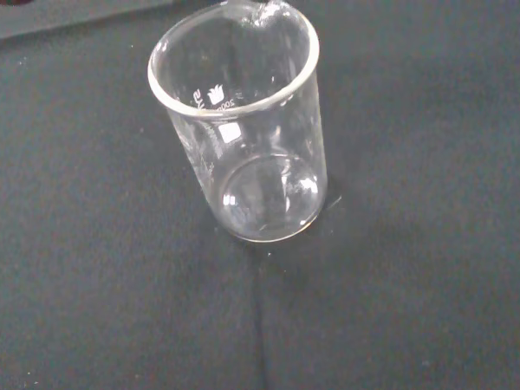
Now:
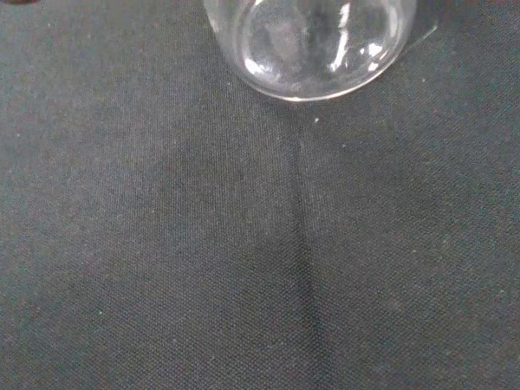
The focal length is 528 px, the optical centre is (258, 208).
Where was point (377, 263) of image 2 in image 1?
[302, 345]
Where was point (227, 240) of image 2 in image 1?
[214, 330]
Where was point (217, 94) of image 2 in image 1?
[208, 236]
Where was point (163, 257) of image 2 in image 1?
[174, 341]
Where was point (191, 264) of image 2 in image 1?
[192, 345]
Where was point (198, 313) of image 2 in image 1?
[195, 376]
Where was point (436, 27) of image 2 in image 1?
[341, 197]
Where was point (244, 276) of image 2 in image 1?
[224, 352]
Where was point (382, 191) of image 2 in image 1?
[306, 300]
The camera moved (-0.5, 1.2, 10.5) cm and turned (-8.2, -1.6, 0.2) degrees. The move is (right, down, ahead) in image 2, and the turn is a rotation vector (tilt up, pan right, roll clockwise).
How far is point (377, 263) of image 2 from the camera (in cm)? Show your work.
Match in image 1: (302, 345)
Lens distortion: small
Without the rotation = (302, 345) rotated by (8.2, 1.6, -0.2) degrees = (316, 267)
Disparity in x = 316 - 377 = -61 px
Pixels from centre = 316 - 258 = 58 px
Depth = (focal length × move right - pixels from centre × move ahead) / disparity = (528 × (-0.5) - 58 × 10.5) / (-61) = (-264 - 609) / (-61) = -873 / (-61) = 14.3 cm
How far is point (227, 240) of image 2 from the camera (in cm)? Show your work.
Match in image 1: (214, 330)
Lens distortion: small
Without the rotation = (214, 330) rotated by (8.2, 1.6, -0.2) degrees = (230, 252)
Disparity in y = 252 - 240 = 12 px
Pixels from centre = 252 - 208 = 44 px
Depth = (focal length × move down - pixels from centre × move ahead) / disparity = (528 × 1.2 - 44 × 10.5) / 12 = (633.6 - 462) / 12 = 171.6 / 12 = 14.3 cm
